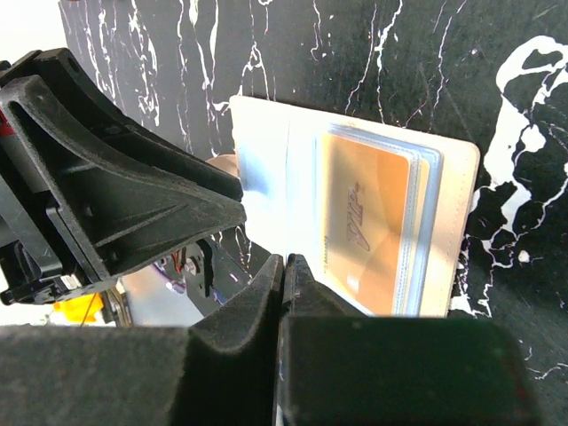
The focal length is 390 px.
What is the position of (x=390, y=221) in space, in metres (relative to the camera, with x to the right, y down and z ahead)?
(0.048, 0.004, 0.170)

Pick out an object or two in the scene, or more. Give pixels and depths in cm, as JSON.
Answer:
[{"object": "holder", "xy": [452, 221], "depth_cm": 15.1}]

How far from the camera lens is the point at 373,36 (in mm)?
158

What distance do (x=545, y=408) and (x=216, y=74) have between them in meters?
0.256

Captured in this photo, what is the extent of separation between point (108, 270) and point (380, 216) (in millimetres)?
137

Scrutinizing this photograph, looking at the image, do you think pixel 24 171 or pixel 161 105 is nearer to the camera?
pixel 24 171

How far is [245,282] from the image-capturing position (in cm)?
33.7

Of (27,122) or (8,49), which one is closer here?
(27,122)

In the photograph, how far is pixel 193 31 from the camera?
268mm

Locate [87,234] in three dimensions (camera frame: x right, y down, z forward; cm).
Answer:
(-9.2, 1.0, 18.5)

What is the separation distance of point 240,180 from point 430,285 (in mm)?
143

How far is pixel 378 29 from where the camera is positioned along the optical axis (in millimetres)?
155

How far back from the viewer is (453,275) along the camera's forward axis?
0.523 ft

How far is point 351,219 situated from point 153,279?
0.453 m

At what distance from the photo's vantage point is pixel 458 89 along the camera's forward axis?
13.7cm

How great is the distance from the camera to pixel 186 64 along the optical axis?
0.952 ft

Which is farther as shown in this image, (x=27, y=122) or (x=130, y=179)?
(x=130, y=179)

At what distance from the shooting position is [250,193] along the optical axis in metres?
0.255
